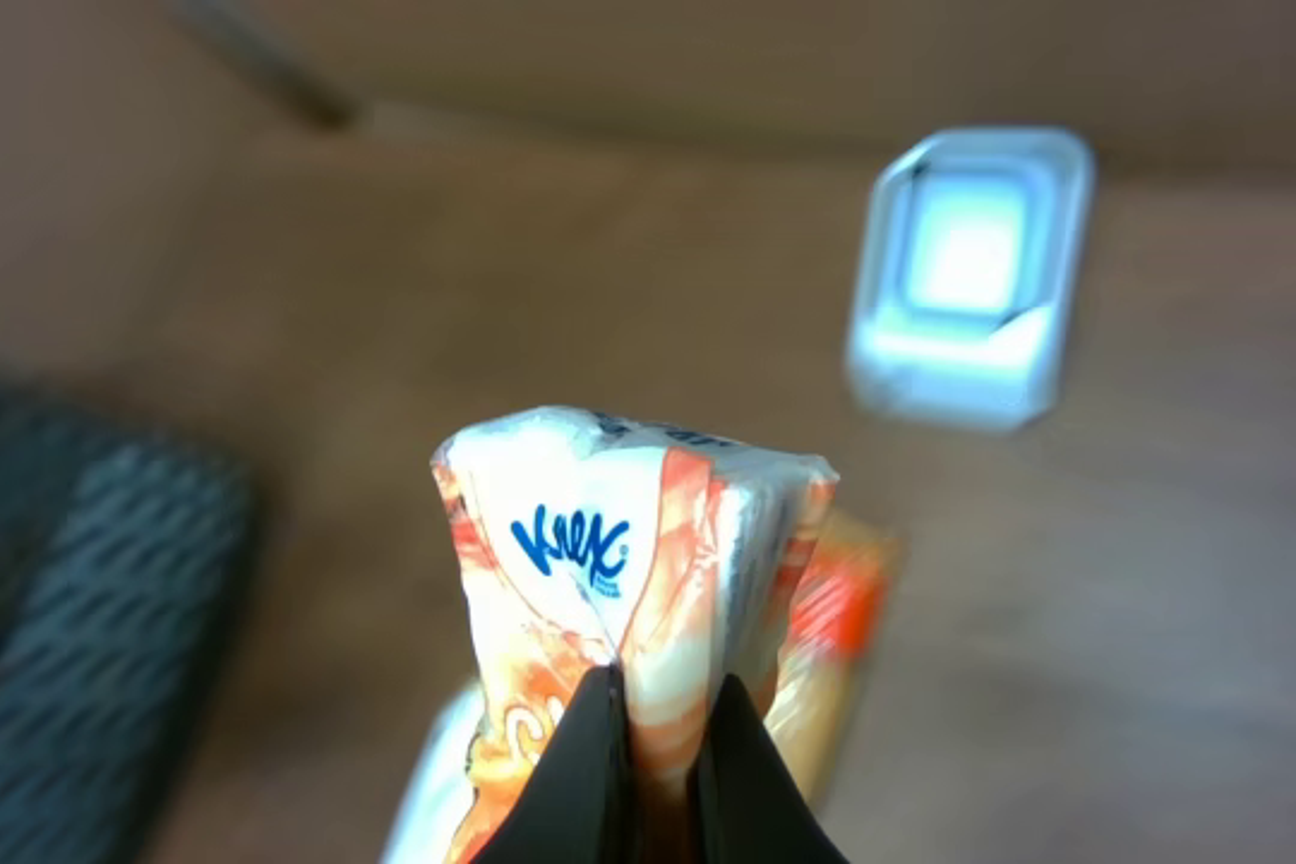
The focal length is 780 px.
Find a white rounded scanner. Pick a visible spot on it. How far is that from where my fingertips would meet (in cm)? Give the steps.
Where the fingertips would meet: pixel (673, 714), depth ~ 9.5 cm
White rounded scanner: pixel (982, 195), depth ~ 36.9 cm
Forward = object depth - fingertip depth = 36.9 - 9.5 = 27.4 cm
Right of the fingertips ~ 14.7 cm
Down from the fingertips ~ -14.6 cm
Distance = sqrt(forward**2 + right**2 + down**2) = sqrt(27.4**2 + 14.7**2 + (-14.6)**2) = 34.4 cm
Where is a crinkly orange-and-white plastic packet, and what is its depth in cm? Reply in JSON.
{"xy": [637, 526], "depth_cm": 8.7}
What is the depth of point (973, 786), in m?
0.36
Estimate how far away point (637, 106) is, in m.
0.59
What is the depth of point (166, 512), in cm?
52.5
